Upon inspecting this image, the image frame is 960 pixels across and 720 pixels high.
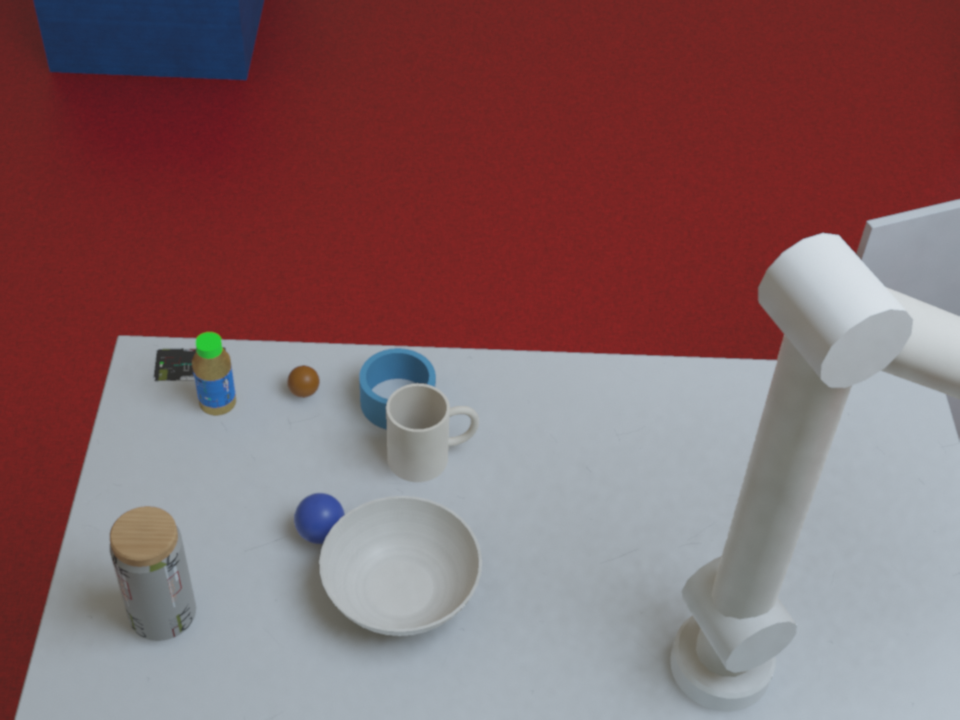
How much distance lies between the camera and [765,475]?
1.15 m

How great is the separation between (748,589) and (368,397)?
1.773ft

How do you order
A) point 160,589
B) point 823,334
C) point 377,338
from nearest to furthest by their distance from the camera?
point 823,334
point 160,589
point 377,338

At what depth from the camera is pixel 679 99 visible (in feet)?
10.94

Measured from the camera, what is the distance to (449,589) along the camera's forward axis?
4.831 ft

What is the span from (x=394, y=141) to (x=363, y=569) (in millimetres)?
1848

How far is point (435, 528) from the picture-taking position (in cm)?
150.3

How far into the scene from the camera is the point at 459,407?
5.101 feet

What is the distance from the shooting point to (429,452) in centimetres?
154.5

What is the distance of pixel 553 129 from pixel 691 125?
335mm

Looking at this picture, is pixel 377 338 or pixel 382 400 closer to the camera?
pixel 382 400

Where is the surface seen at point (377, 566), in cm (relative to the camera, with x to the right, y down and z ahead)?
(-11.3, 22.7, 149.6)

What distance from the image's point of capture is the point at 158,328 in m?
2.75

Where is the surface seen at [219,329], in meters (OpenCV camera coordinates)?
(-0.528, -0.062, 2.750)

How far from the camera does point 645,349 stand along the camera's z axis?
275.9 cm

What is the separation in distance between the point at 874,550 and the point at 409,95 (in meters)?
2.06

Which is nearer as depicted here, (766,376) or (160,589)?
(160,589)
